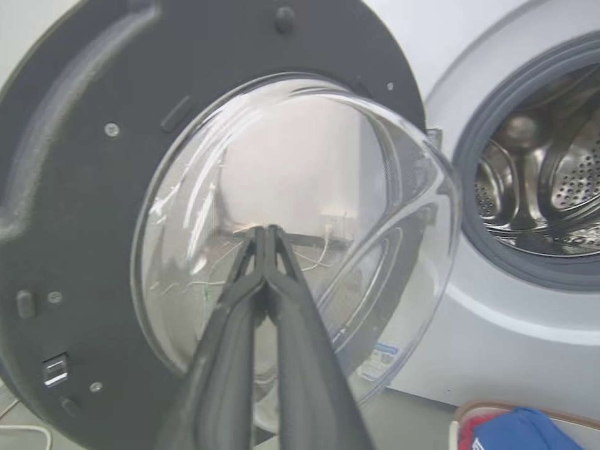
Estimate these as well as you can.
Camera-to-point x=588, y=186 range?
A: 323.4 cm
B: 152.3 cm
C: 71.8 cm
C
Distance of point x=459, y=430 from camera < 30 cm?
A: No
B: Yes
A
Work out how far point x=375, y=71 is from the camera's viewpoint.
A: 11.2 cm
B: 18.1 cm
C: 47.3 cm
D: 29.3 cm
D
